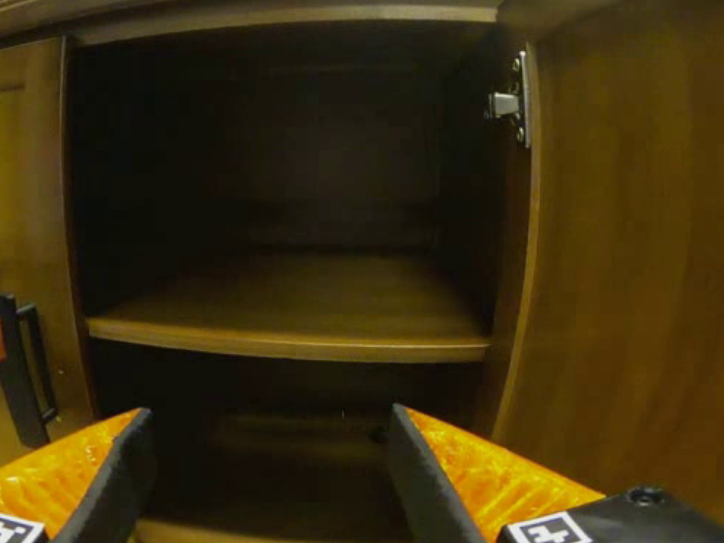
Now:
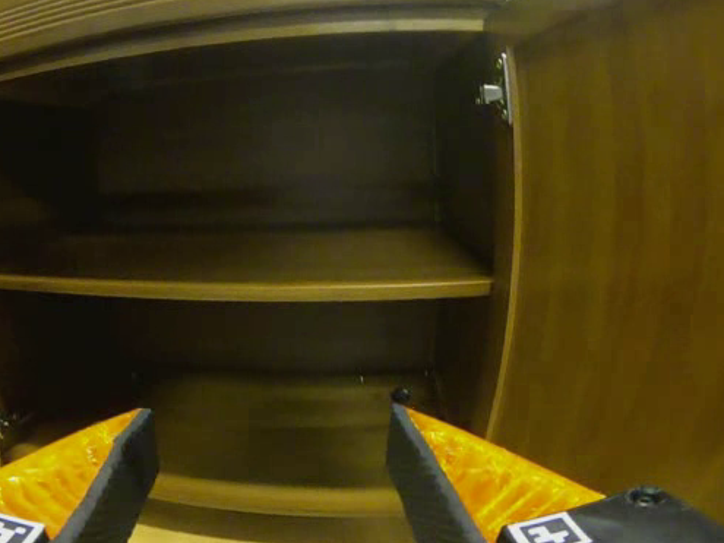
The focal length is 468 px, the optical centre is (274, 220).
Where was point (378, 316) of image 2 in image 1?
hidden
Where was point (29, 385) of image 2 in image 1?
hidden
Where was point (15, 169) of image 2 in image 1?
out of view
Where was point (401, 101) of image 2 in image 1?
[404, 110]
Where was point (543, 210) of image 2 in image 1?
[566, 263]
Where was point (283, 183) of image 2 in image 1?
[266, 197]
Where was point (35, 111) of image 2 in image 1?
hidden
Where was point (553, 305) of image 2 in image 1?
[565, 393]
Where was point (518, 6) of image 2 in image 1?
out of view
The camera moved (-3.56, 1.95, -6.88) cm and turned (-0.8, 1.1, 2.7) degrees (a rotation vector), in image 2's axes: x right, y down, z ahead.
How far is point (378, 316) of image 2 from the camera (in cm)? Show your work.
Same point in image 1: hidden, so can't triangulate
Depth by eye ≈ 68.6 cm
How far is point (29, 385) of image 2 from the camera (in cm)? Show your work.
Same point in image 1: hidden, so can't triangulate
Depth by eye ≈ 51.8 cm
